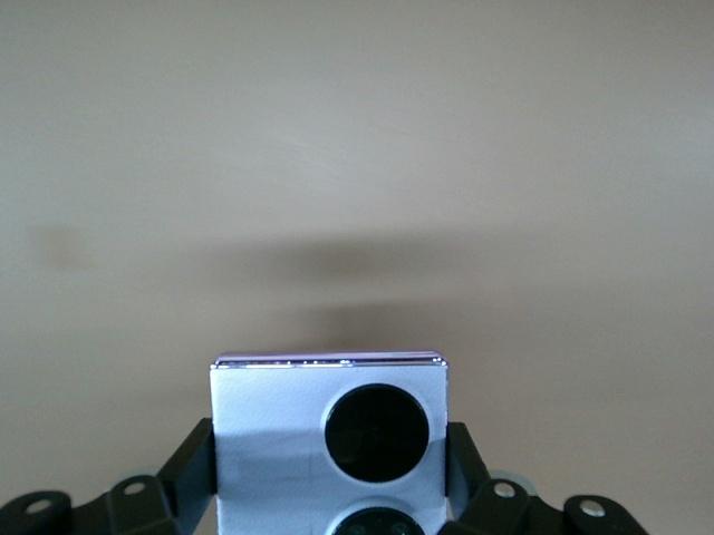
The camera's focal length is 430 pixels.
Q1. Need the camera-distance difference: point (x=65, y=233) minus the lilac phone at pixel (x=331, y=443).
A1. The gap is 15.3 cm.

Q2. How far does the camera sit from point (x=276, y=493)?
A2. About 13.5 cm.

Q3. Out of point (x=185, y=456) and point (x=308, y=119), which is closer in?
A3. Point (x=185, y=456) is closer to the camera.

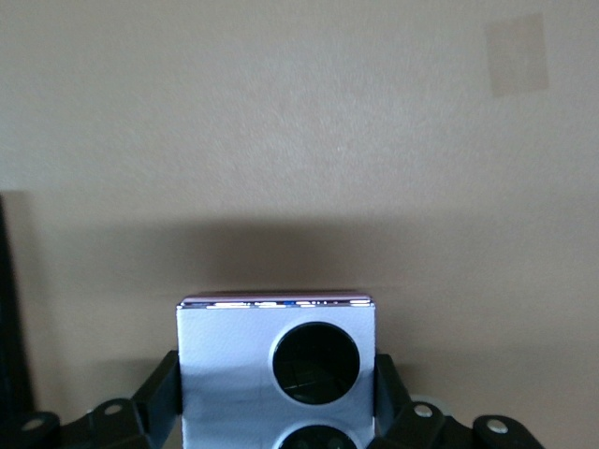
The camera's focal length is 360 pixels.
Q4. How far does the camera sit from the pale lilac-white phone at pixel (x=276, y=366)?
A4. About 13.5 cm.

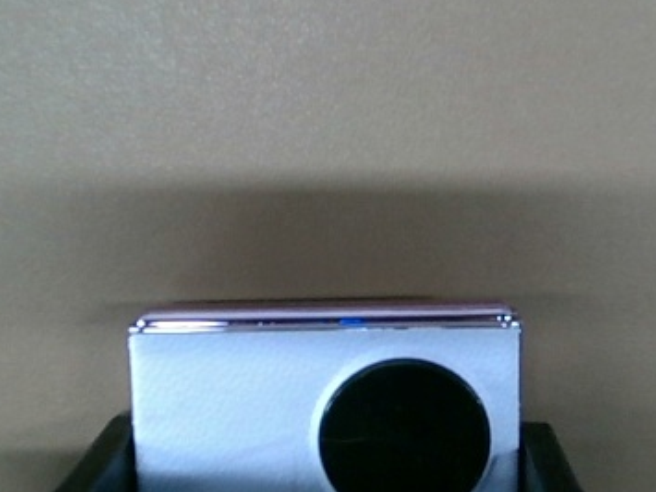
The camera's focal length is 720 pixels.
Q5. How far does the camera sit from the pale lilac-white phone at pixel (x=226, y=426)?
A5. About 13.9 cm.

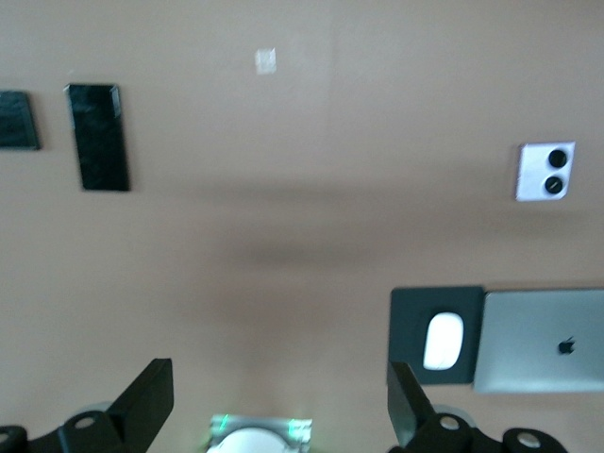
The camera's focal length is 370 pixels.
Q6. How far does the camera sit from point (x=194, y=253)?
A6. About 60.1 cm.

